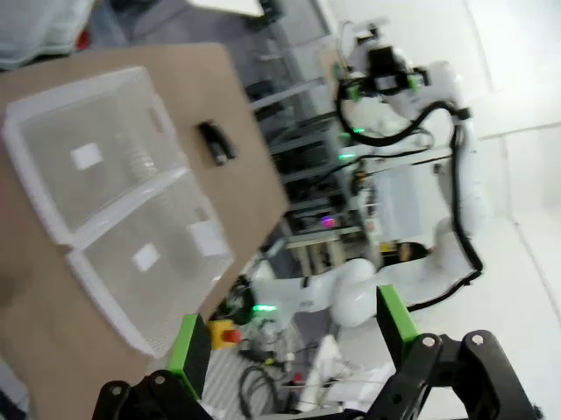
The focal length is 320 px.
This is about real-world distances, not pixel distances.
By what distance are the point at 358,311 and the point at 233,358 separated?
1.314 ft

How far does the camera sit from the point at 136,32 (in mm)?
1576

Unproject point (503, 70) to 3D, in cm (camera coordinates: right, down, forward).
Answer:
(261.2, -170.8, 283.0)

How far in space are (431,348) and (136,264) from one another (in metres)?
0.526

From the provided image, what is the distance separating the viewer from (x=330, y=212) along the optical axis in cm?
289.6

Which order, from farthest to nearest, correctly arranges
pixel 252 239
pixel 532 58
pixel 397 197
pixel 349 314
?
pixel 532 58 > pixel 397 197 > pixel 252 239 > pixel 349 314

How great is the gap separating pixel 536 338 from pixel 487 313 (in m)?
0.618

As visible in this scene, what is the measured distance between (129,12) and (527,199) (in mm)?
4799

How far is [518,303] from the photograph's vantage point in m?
2.474

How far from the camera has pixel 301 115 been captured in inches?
150.86

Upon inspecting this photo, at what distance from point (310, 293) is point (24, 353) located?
750 mm

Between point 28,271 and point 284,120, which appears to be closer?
point 28,271

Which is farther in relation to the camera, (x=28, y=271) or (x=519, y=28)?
(x=519, y=28)

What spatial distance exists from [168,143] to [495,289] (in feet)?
11.368

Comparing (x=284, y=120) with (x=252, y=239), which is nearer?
(x=252, y=239)

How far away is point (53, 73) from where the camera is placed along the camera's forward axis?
15.47 inches

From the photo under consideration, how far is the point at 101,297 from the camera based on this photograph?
0.413 metres

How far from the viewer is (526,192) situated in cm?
340.1

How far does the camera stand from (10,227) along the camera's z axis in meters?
0.320

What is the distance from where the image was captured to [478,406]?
0.076 metres

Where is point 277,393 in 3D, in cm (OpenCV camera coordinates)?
(-1.7, 64.9, 103.5)

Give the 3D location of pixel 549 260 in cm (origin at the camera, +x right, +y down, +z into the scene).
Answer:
(300.9, 51.2, 265.6)

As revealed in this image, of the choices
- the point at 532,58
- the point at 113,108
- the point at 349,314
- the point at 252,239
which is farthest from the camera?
the point at 532,58
